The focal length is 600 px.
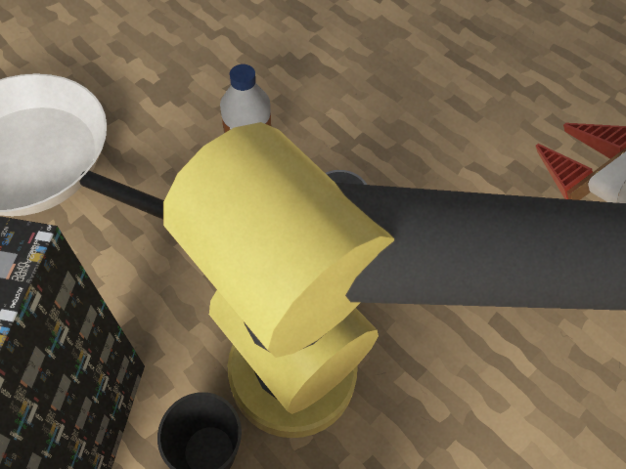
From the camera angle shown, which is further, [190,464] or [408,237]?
[190,464]

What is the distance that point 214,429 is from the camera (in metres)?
0.64

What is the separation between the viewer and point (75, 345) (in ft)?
1.59

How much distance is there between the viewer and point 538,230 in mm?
414

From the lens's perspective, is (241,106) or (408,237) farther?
(241,106)

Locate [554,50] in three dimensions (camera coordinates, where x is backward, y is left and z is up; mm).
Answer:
(-968, -378, 290)

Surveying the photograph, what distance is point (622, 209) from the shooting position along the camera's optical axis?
45.0cm

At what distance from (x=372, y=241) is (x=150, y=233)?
481mm

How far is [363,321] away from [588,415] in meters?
0.32

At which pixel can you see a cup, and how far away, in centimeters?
[200,433], 64.0 centimeters

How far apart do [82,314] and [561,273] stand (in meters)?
0.37

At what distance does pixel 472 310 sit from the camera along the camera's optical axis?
73.0 cm

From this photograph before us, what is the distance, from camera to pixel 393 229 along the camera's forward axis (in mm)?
386

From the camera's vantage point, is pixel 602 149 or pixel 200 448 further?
pixel 602 149

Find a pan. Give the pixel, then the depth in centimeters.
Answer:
(23, 149), 83.2 centimeters

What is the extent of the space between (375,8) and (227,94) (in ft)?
1.35

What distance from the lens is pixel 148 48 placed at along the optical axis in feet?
3.11

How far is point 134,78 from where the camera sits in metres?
0.91

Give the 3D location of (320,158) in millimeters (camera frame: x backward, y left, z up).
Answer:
(-843, -10, 106)
